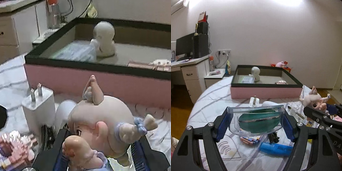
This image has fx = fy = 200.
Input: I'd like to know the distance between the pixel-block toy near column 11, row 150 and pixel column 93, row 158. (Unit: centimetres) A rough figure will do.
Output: Roughly 15 centimeters in a straight line.
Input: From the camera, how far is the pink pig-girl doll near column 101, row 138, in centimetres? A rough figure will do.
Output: I'd estimate 10 centimeters.
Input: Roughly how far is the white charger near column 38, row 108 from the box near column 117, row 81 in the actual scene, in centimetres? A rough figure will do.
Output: Estimated: 11 centimeters.
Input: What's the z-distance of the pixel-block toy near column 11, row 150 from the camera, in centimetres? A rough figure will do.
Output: 20 centimeters or so.
